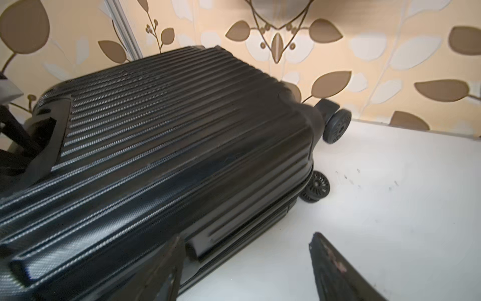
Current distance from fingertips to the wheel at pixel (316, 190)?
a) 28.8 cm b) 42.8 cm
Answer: a
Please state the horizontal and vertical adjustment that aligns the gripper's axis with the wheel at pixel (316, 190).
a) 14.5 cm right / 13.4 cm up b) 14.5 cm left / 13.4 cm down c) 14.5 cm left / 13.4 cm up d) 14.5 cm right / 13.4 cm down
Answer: d
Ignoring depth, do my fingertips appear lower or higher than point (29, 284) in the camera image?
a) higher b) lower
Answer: a
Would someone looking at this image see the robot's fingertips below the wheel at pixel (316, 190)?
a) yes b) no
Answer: a
